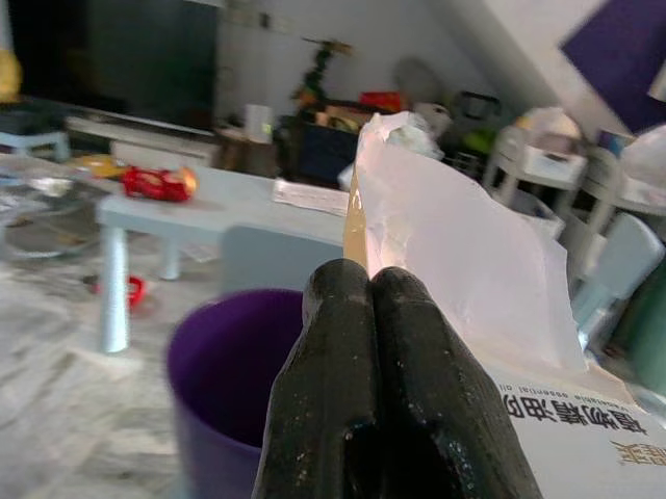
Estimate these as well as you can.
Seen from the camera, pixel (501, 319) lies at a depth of 153 mm.
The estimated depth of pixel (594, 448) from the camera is 103 mm.
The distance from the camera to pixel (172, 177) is 1135 mm.
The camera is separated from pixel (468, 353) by 67 mm.
